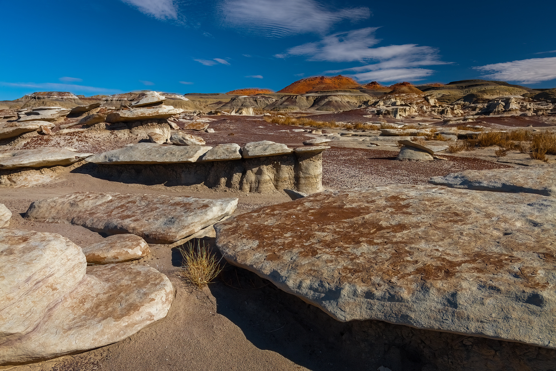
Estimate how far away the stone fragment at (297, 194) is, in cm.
442.6
